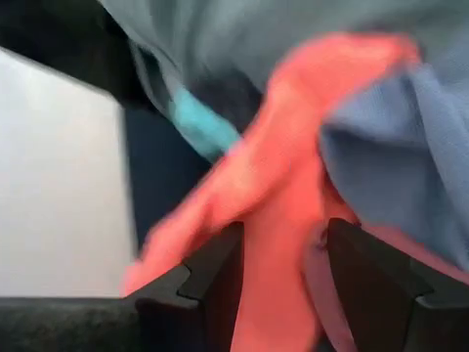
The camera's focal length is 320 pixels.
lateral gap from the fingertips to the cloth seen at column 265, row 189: left: 0.4 in
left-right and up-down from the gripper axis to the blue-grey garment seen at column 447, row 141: right: 1.5 in, up: 1.5 in
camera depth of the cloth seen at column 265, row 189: 3.8 in
